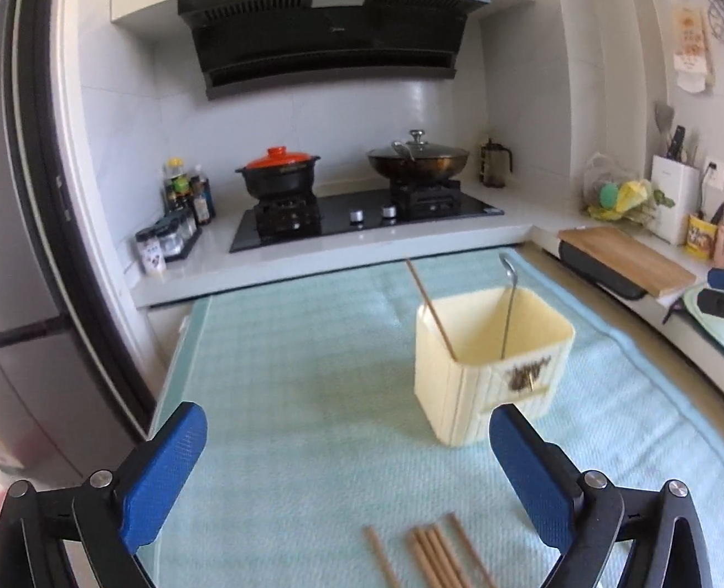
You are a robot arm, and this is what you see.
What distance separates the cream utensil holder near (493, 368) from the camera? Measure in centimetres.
Maybe 29.6 cm.
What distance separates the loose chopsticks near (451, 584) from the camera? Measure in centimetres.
Maybe 21.1 cm.
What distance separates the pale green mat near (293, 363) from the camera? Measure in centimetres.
Maybe 50.5 cm.
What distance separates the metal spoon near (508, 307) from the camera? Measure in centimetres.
Maybe 41.4 cm.
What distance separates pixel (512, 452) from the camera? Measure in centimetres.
Maybe 9.0 cm.
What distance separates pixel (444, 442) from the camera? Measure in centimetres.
Maybe 35.8 cm.
